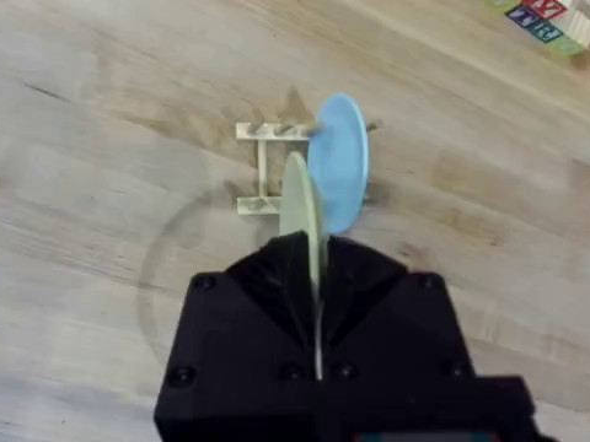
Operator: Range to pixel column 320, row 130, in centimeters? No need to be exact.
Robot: About 40 cm.
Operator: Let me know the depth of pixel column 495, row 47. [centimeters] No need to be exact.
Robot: About 47 cm.
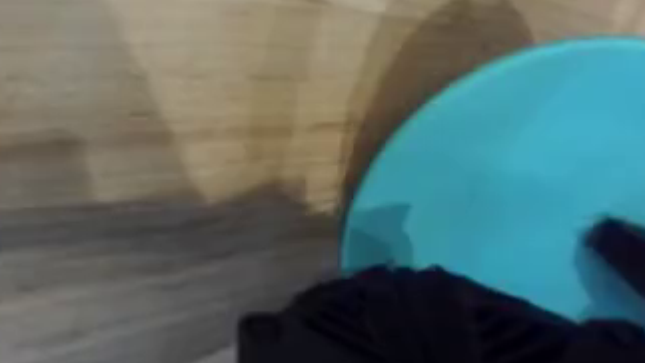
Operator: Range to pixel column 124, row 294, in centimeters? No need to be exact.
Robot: About 15 cm.
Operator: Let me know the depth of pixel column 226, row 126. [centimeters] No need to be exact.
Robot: About 16 cm.
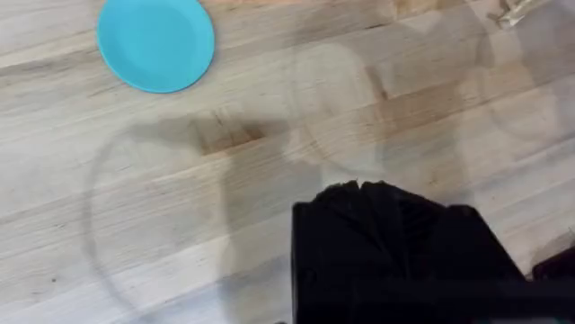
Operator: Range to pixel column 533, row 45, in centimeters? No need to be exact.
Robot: About 46 cm.
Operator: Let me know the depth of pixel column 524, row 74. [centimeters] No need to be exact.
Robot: About 46 cm.
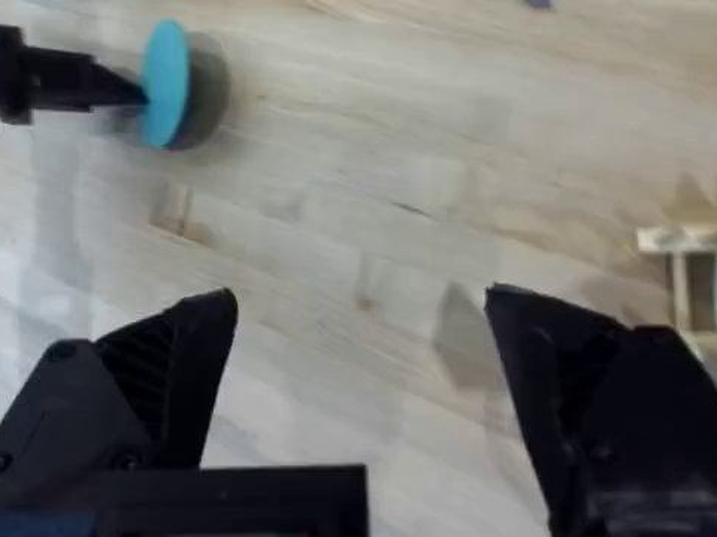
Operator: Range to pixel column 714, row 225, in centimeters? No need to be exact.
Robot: About 35 cm.
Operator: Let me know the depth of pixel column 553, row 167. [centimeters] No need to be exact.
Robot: About 40 cm.
